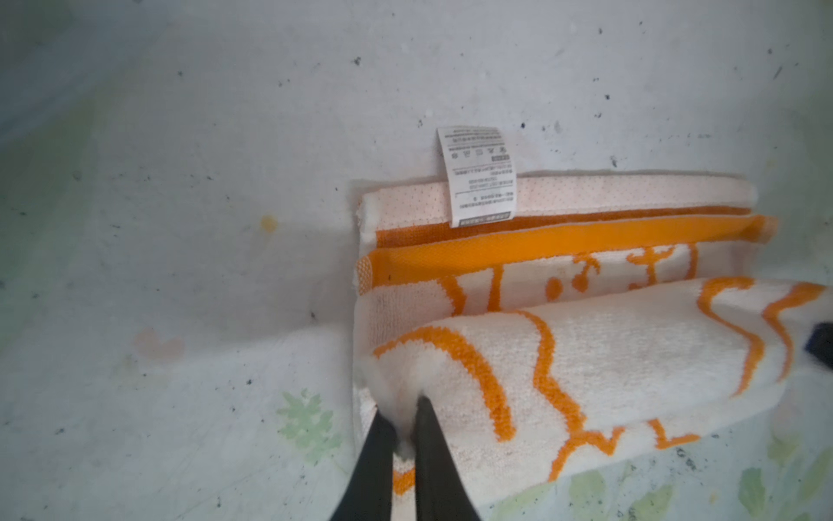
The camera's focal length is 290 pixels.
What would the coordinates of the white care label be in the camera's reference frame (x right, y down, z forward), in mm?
(30, -39, 126)
